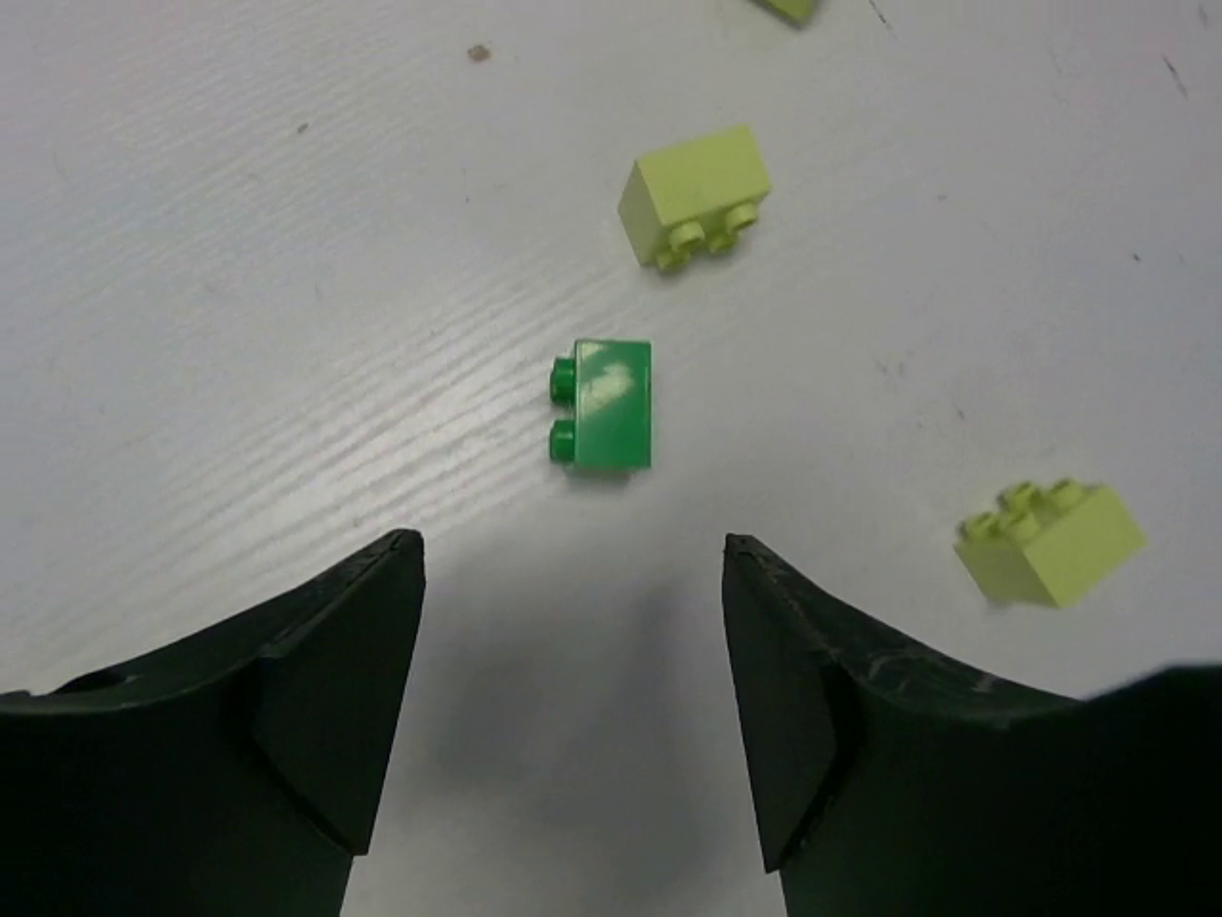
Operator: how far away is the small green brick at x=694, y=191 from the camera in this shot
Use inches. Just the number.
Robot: 7.5
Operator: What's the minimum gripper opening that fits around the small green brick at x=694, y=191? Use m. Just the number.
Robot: 0.042
